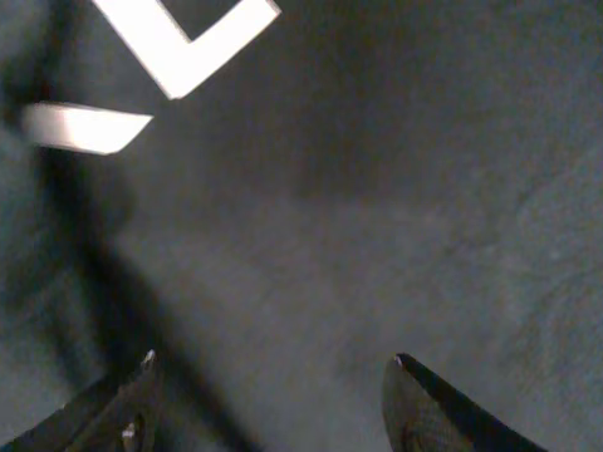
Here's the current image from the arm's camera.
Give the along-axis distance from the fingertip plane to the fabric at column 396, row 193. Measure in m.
0.068 m
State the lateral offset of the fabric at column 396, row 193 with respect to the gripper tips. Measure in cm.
right by 4.5 cm
